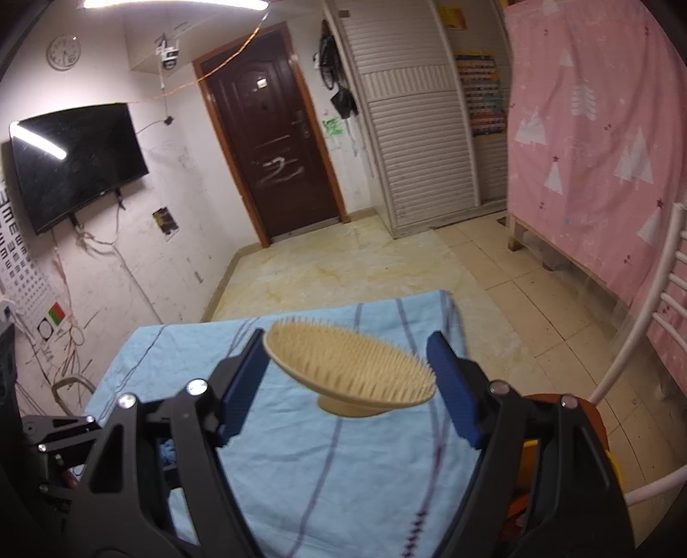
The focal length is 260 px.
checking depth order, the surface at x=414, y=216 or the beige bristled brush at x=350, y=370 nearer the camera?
The beige bristled brush at x=350, y=370
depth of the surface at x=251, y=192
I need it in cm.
234.5 cm
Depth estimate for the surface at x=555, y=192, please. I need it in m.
0.921 m
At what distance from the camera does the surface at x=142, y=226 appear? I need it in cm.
124.9 cm
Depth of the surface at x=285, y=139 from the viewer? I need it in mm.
2125 mm
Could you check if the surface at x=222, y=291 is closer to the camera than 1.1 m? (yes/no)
No
